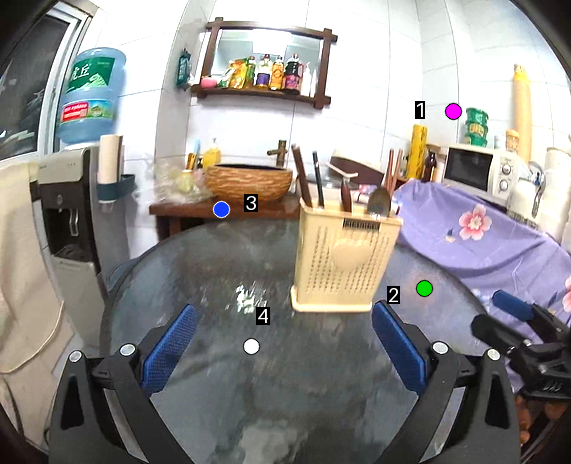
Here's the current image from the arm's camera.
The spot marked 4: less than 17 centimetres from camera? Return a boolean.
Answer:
false
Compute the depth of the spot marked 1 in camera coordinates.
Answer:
84.7 centimetres
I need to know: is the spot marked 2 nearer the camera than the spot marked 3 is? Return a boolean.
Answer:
true
